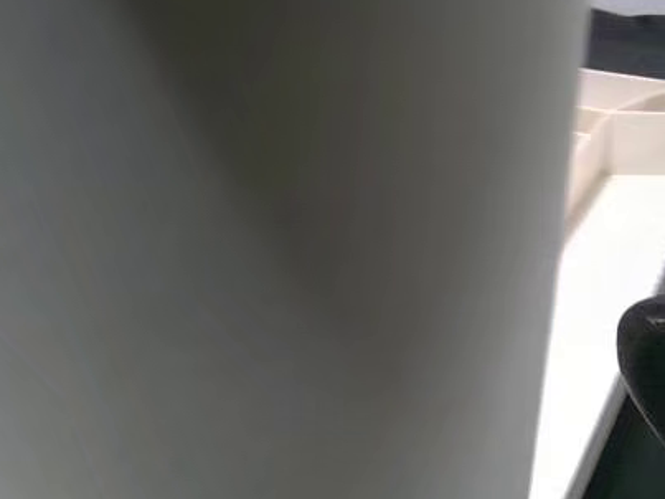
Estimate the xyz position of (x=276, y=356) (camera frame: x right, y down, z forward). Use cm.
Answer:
(-0.4, 0.8, 5.3)

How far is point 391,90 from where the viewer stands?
47mm

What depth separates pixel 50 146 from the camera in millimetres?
63

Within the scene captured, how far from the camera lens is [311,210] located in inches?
1.89

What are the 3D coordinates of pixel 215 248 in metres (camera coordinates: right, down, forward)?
(-0.008, 0.000, 0.048)

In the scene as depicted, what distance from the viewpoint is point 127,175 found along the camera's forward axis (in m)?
0.064

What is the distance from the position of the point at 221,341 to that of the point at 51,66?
3.0 cm

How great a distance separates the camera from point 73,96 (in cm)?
6.1

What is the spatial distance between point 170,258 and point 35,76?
26mm

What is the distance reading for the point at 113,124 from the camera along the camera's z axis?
0.204 ft

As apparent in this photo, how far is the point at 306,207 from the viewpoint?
0.157ft

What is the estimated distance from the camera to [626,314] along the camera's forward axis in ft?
0.306

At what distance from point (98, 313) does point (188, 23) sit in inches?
1.05

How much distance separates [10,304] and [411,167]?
0.103 feet

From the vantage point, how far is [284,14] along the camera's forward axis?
2.63 inches

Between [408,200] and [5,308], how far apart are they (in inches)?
1.23

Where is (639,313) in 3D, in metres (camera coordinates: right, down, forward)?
(0.043, 0.009, 0.090)
